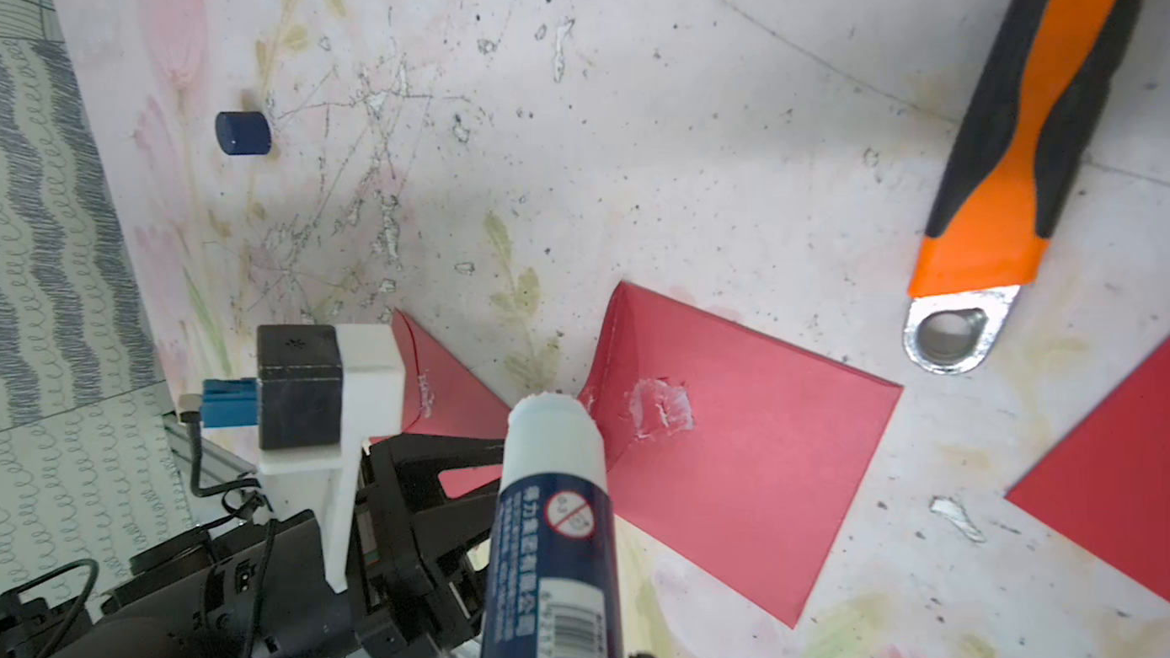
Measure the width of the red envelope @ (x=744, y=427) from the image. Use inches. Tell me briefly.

Somewhere near 5 in.

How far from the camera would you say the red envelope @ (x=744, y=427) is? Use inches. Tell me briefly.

Estimated at 9 in.

